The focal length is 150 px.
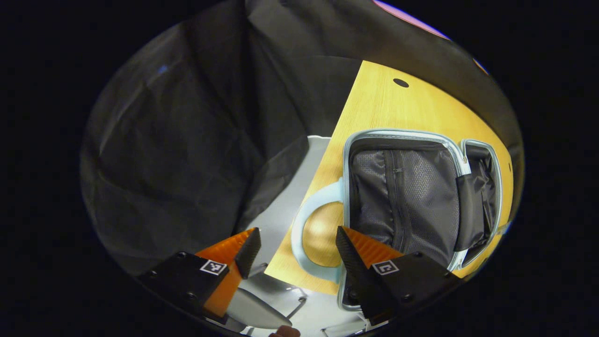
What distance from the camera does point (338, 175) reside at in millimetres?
226

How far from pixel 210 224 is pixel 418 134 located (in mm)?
783

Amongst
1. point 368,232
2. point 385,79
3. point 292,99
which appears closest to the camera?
point 368,232

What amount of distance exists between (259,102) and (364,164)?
0.519 m

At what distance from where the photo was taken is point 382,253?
78 millimetres

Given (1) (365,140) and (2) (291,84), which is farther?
(2) (291,84)

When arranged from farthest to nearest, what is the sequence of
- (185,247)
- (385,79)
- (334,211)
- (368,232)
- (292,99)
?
(292,99)
(185,247)
(385,79)
(334,211)
(368,232)

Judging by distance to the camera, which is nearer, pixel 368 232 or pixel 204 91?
pixel 368 232

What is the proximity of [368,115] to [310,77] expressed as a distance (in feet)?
1.405

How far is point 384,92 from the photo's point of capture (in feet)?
0.936

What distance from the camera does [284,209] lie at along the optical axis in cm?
93.9

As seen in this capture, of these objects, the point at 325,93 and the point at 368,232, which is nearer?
the point at 368,232

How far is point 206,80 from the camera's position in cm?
29.5

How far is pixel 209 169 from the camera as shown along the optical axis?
47.0 centimetres

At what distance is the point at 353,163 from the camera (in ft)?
0.608

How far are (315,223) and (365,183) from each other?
9.5cm

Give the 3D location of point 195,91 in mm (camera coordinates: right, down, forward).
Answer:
(-288, -250, 287)

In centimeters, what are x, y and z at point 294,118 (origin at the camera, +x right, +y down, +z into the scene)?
(-2.6, -31.9, 75.5)

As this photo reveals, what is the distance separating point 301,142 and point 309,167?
0.203 meters

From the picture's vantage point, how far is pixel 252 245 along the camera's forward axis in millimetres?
109

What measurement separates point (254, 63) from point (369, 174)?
1.832 feet

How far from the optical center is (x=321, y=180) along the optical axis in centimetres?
22.8

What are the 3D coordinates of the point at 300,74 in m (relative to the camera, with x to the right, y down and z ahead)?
(0.007, -0.466, 0.517)
